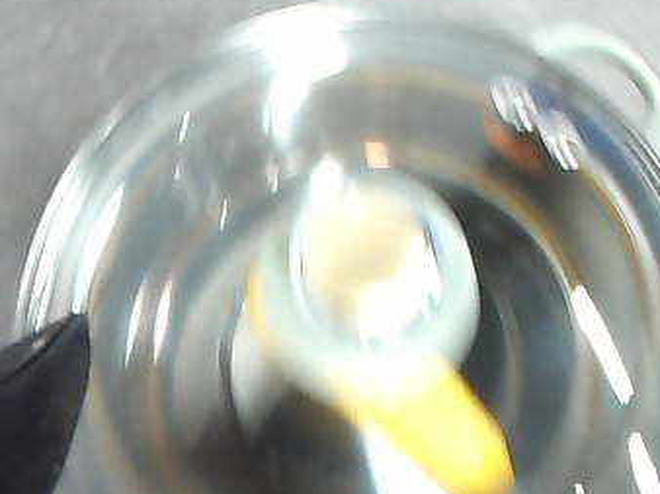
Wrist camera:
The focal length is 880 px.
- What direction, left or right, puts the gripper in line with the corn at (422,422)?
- right
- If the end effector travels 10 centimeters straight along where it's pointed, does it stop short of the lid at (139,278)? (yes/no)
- yes
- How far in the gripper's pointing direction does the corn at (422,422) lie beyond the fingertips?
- around 17.7 centimeters
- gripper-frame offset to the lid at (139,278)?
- left by 10.1 centimeters, then down by 10.0 centimeters, then forward by 20.5 centimeters
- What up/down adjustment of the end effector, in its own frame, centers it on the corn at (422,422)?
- down by 14.9 centimeters
